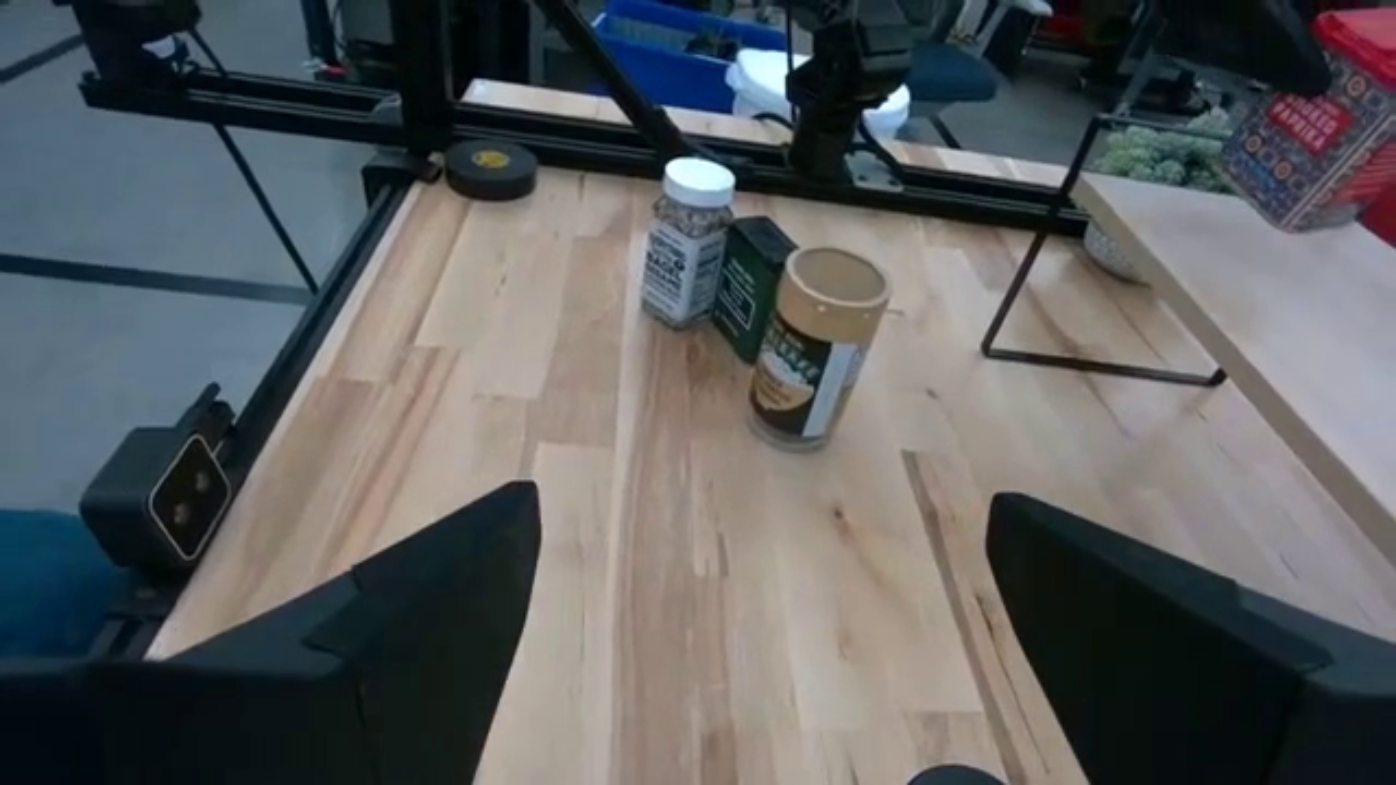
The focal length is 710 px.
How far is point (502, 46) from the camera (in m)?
2.325
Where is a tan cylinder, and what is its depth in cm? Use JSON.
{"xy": [836, 286], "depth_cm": 38.9}
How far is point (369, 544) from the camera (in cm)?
34.0
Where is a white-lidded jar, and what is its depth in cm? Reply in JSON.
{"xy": [686, 247], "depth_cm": 45.7}
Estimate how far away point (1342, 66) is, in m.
0.328
